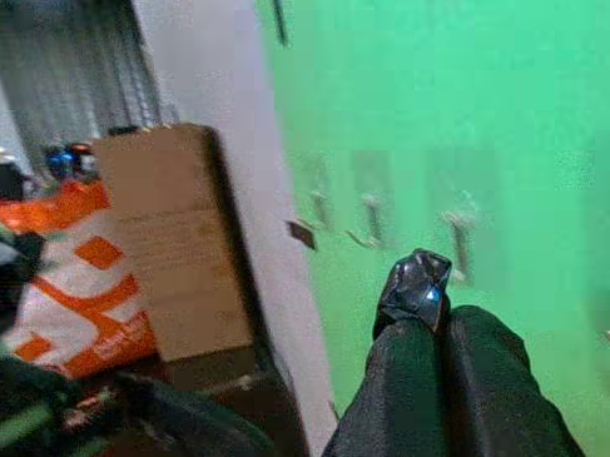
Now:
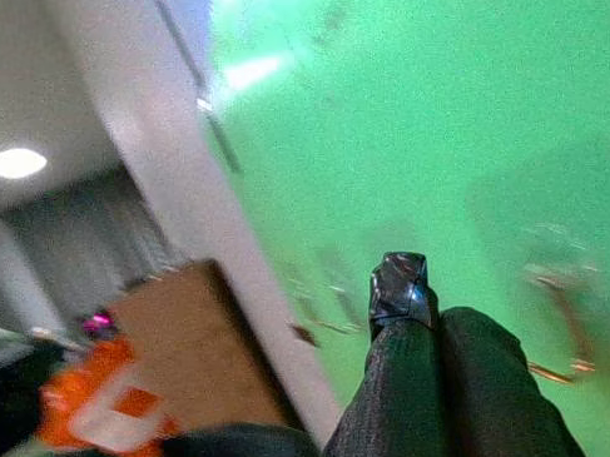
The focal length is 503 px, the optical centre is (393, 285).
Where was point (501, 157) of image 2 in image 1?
out of view
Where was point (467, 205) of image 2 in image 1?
[587, 156]
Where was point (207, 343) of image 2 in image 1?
[186, 213]
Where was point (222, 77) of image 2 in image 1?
out of view
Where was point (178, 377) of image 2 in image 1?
[149, 239]
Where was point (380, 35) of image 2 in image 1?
out of view
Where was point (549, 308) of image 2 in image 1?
out of view
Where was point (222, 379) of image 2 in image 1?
[193, 253]
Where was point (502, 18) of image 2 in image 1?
out of view
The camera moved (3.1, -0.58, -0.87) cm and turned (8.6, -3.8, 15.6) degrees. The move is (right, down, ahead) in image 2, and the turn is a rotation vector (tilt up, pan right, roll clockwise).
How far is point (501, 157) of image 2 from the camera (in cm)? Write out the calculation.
Match in image 1: out of view, so can't triangulate
Depth by eye ≈ 12.1 cm
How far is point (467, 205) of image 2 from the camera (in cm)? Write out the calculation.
Match in image 1: (587, 156)
Lens distortion: small
Corrected for the turn = (587, 156) rotated by (-8.6, 3.8, -15.6) degrees = (587, 180)
Shift in x = 587 - 467 = 120 px
Pixels from centre = 587 - 393 = 194 px
Depth = (focal length · move right - pixels from centre · move ahead) / shift = (503 · 3.1 - 194 · (-0.87)) / 120 = (1559.3 - (-168.78)) / 120 = 1728.08 / 120 = 14.4 cm
